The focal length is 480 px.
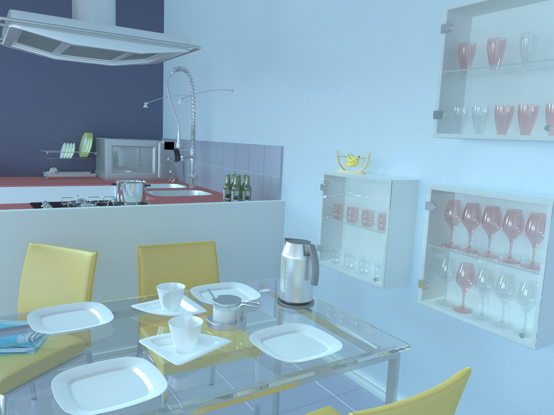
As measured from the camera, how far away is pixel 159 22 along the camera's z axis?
4462 mm

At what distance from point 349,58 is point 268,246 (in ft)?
3.77

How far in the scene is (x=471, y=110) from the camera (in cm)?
158

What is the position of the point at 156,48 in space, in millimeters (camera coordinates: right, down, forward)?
(-587, -777, 2339)

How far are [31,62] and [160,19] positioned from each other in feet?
3.94

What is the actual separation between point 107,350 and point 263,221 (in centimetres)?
159

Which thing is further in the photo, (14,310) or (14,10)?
(14,310)

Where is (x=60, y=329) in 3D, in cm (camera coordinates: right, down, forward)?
(-62, 35, 137)

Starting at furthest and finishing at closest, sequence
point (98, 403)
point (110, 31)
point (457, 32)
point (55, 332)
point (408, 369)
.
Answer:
point (110, 31), point (408, 369), point (457, 32), point (55, 332), point (98, 403)

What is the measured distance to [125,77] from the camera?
4.37 metres

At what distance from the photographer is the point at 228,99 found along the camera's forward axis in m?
3.43

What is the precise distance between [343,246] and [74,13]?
1.74 meters

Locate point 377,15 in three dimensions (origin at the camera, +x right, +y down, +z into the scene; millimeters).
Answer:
(449, -858, 2147)

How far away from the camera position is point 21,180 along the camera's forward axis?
12.3 ft

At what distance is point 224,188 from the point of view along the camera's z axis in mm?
2908

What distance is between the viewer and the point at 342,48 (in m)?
2.36

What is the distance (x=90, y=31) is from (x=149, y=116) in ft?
8.01

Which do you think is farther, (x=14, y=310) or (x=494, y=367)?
(x=14, y=310)

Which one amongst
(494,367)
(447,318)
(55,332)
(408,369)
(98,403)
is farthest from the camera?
(408,369)

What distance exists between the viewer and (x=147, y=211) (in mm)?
2408

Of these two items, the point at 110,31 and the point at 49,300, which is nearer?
the point at 49,300

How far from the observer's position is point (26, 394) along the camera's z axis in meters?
1.04

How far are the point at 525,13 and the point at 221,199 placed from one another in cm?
215
